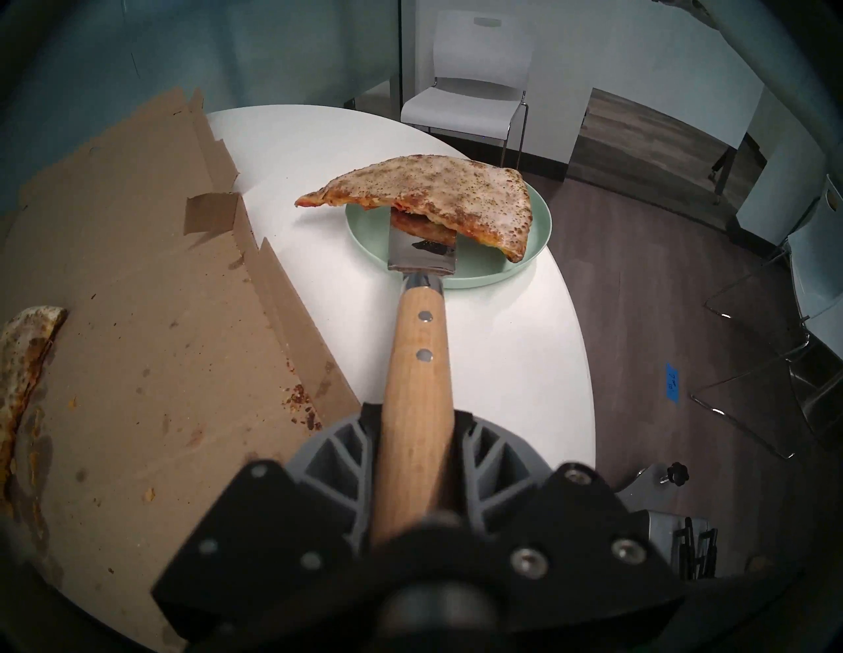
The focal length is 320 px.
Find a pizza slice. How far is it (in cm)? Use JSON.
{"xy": [456, 192], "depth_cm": 23.4}
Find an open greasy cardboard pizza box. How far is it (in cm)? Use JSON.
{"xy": [136, 273], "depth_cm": 25.9}
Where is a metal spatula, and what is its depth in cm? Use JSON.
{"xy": [418, 388], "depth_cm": 11.9}
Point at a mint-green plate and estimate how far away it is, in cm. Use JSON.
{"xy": [501, 273], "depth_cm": 24.1}
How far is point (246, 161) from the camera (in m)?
0.38
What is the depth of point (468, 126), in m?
1.21
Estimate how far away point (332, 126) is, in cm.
43.9
